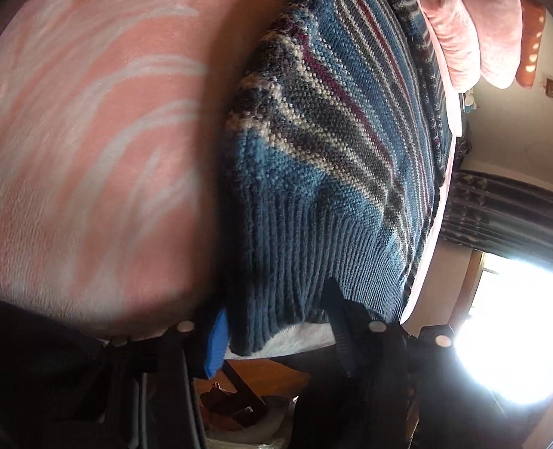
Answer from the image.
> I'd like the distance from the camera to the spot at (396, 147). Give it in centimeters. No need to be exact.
22 cm
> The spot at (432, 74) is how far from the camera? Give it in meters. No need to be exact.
0.23 m
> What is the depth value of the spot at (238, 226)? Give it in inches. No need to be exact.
4 in
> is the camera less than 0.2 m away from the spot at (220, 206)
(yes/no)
yes
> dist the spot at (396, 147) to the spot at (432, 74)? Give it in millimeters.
170 mm
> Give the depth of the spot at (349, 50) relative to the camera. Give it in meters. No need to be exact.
0.13 m
